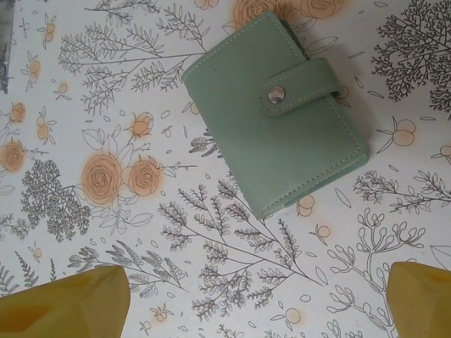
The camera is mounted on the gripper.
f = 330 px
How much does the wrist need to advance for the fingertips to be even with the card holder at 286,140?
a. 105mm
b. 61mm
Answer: a
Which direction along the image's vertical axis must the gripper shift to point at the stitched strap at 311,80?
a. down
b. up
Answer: b
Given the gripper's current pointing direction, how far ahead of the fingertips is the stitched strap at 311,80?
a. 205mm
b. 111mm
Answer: b
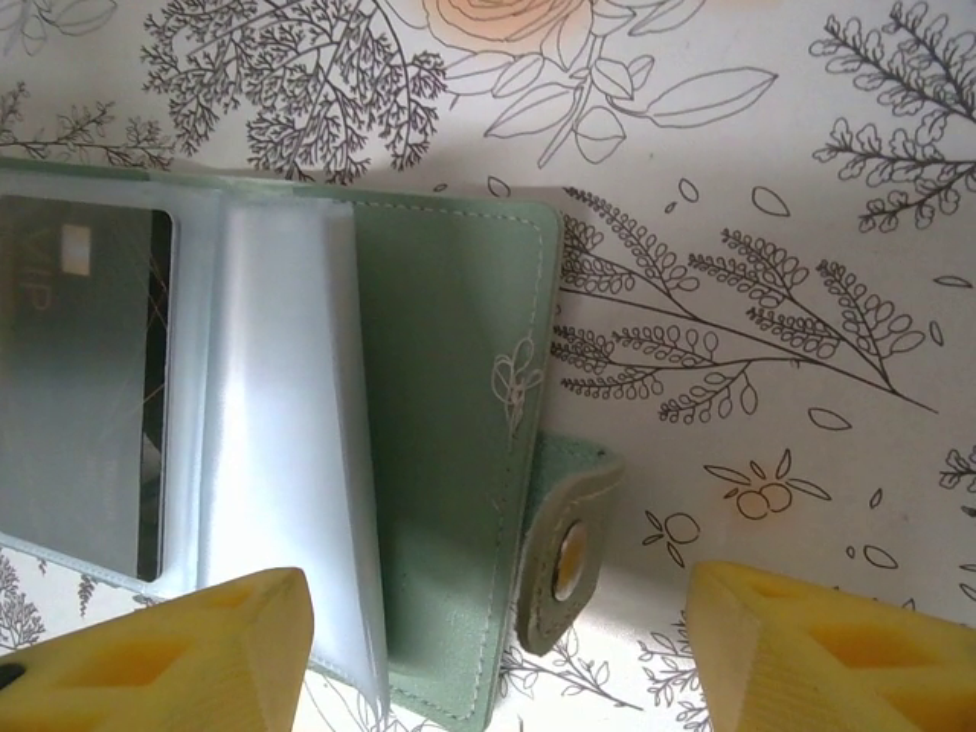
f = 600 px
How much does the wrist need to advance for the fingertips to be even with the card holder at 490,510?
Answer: 21mm
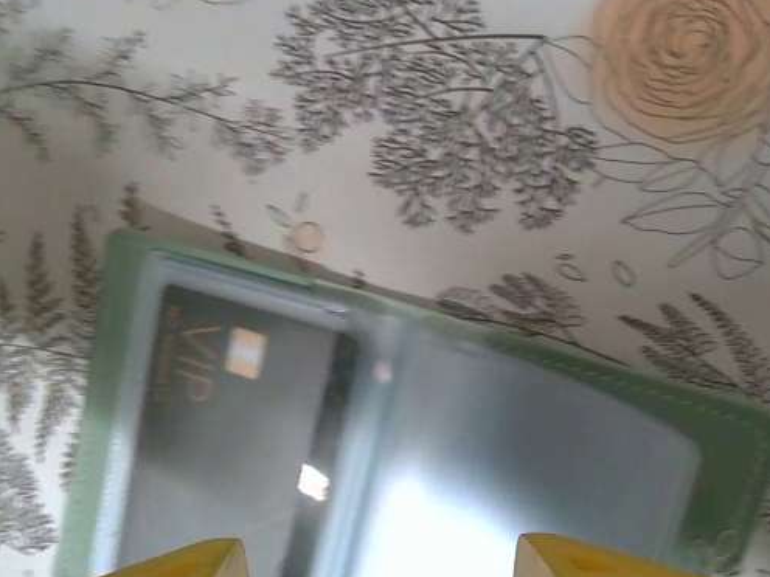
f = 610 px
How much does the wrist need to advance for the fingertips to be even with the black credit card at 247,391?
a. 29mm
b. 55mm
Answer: b
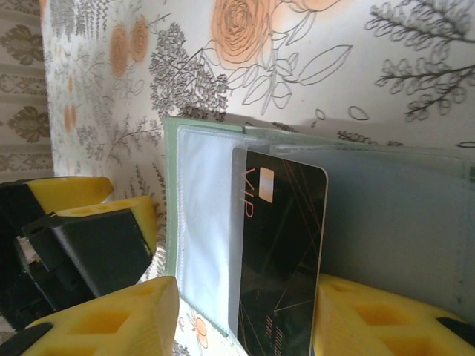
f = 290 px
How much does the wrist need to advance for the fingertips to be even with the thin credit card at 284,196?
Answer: 10mm
